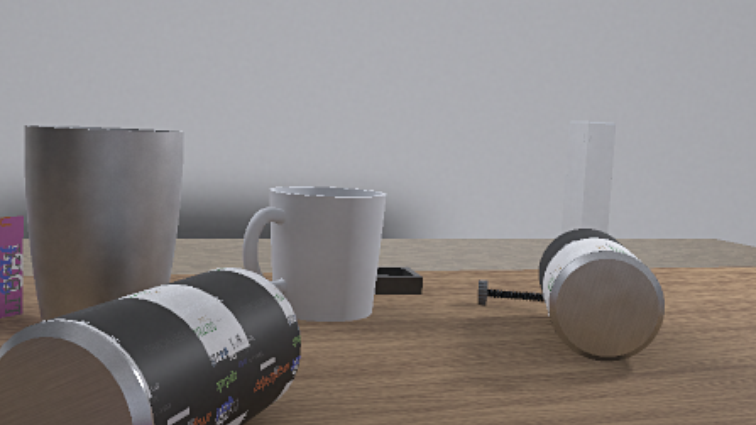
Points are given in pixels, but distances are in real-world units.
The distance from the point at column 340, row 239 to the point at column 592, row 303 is 0.165m.
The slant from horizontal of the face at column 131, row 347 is 38°.
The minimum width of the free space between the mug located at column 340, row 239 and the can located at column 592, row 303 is 0.113m.
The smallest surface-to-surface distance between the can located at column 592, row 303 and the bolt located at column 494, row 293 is 0.011m.
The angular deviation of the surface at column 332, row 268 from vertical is 4°.
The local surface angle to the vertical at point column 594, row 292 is 0°.
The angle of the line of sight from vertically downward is 84°.
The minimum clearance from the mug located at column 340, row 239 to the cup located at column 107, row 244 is 0.071m.
